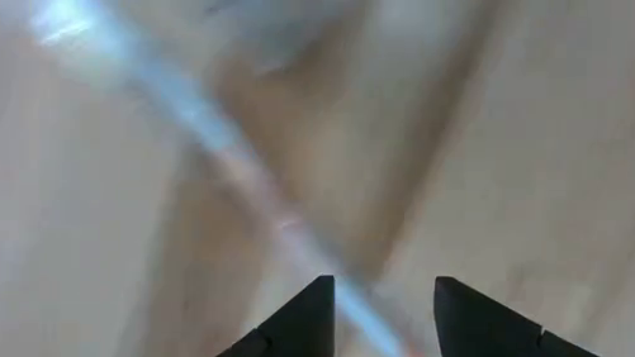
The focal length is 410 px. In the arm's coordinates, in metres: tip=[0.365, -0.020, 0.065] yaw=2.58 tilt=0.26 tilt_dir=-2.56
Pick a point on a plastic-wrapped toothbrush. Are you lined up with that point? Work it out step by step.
Plastic-wrapped toothbrush: pixel (99, 46)
Going straight down, the gripper lands at: (356, 260)
Offset right in the picture ≈ -0.091 m
Offset up in the picture ≈ 0.079 m
Picture right, in the arm's axes = (cos(yaw), sin(yaw)) = (cos(2.58), sin(2.58)) = (-0.846, 0.533)
Picture up, in the arm's axes = (-sin(yaw), cos(yaw)) = (-0.533, -0.846)
Move = offset right × picture right + offset up × picture up = -0.091 × (-0.846, 0.533) + 0.079 × (-0.533, -0.846) = (0.035, -0.115) m
New position = tip + move = (0.365, -0.020) + (0.035, -0.115) = (0.400, -0.135) m
Length of the move = √(0.035² + (-0.115)²) = 0.120 m
Lined up (within 0.02 m)? 0.120 ≥ 0.02, so no
